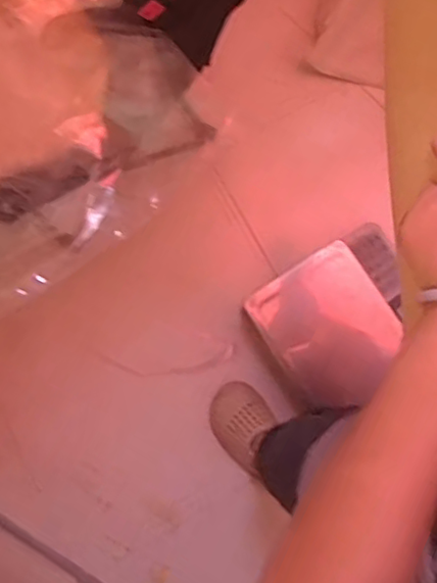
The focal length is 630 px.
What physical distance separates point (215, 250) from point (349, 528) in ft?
3.141

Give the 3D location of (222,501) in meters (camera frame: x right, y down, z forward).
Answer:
(0.006, 0.383, 1.266)

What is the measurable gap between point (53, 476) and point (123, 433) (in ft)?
0.499

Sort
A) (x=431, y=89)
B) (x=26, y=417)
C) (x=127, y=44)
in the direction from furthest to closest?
(x=26, y=417) → (x=127, y=44) → (x=431, y=89)

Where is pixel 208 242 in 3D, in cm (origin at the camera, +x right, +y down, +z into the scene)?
(-2.1, -10.9, 127.3)

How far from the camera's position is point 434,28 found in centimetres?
41.0

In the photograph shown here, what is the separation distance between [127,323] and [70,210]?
0.397 meters

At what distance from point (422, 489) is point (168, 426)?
966 mm

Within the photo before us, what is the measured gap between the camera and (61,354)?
4.143 feet

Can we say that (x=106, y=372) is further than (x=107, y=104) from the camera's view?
Yes

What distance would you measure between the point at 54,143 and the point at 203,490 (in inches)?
28.61

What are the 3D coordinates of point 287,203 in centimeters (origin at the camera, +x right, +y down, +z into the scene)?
(14.6, -19.5, 131.7)

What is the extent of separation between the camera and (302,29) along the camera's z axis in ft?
4.391

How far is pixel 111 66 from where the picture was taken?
0.925 meters

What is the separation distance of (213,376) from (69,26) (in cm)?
70.4

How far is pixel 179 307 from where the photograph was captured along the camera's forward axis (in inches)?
49.97

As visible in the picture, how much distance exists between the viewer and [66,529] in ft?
4.123

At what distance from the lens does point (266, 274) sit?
1.294 metres

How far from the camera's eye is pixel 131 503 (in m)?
1.266

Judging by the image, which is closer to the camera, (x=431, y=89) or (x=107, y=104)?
(x=431, y=89)

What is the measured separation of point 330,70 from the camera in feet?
4.195

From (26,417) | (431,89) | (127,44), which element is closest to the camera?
(431,89)

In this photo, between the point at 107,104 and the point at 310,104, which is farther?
the point at 310,104
